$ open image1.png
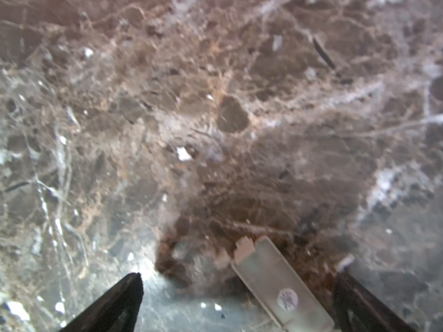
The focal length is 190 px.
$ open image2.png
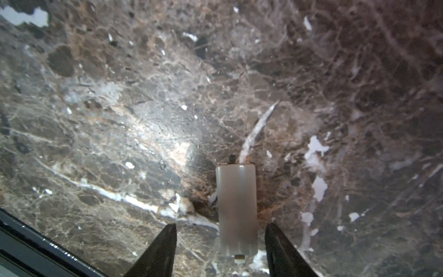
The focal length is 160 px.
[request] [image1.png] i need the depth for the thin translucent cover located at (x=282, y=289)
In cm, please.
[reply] 9.5 centimetres
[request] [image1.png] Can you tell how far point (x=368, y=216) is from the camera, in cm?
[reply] 8.6 centimetres
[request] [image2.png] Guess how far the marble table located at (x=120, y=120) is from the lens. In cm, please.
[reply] 9.6 centimetres
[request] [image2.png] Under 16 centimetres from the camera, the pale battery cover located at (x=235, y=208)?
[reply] yes
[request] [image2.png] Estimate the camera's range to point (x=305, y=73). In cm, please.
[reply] 8.0 centimetres
